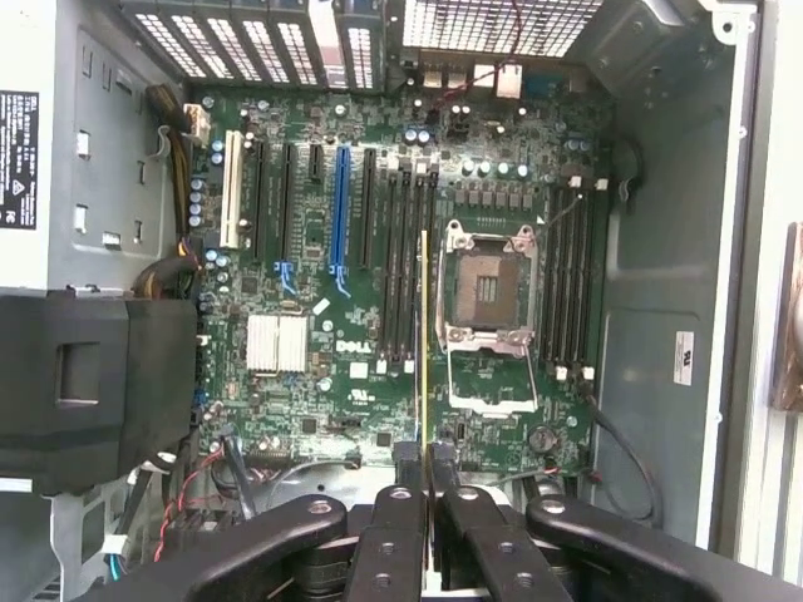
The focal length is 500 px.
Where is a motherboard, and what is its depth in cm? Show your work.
Position in the image: (405, 241)
Edge pixels: (205, 262), (601, 282)
Span in the image = √((601 − 205)² + (282 − 262)²) = 397 px
Physical span ≈ 30.5 cm
Depth = focal length × physical span / span in the image = 500 × 30.5 / 397 = 38.4 cm
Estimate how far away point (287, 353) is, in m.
0.376
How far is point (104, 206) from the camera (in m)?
0.279
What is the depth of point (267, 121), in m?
0.376
